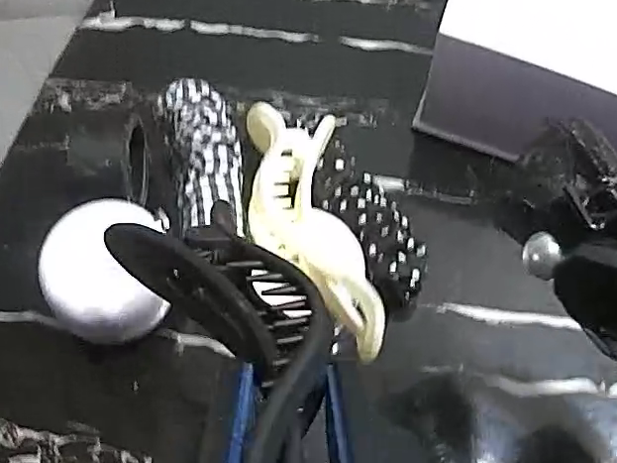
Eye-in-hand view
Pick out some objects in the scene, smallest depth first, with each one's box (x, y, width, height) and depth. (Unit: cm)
silver ball: [522, 232, 42, 49], 12.8 cm
black polka dot scrunchie: [312, 136, 115, 179], 22.4 cm

